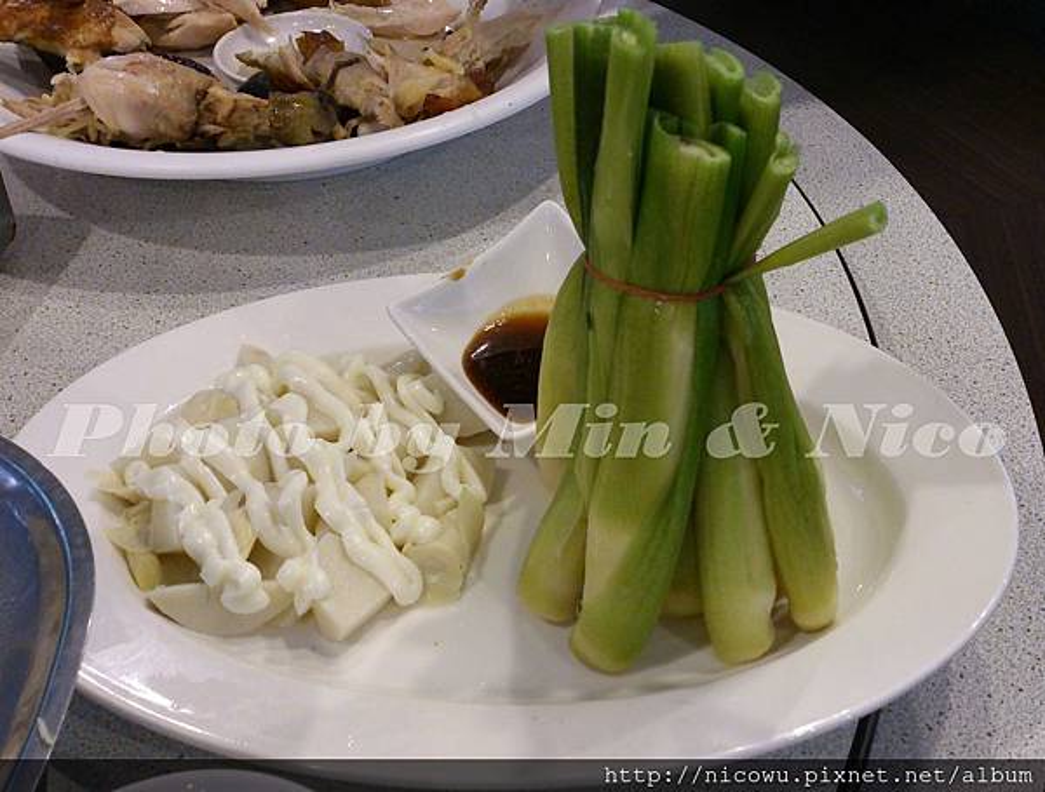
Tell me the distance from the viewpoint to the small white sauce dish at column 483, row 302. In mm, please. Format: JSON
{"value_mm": 704}

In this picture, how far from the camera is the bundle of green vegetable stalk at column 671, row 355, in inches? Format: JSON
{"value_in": 21.2}

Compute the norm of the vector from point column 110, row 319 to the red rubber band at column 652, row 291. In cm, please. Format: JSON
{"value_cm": 33.4}

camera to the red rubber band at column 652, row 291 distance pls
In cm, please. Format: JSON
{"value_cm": 53.4}

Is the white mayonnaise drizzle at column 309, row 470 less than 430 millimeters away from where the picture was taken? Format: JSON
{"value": false}

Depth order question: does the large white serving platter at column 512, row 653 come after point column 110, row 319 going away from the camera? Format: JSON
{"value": false}

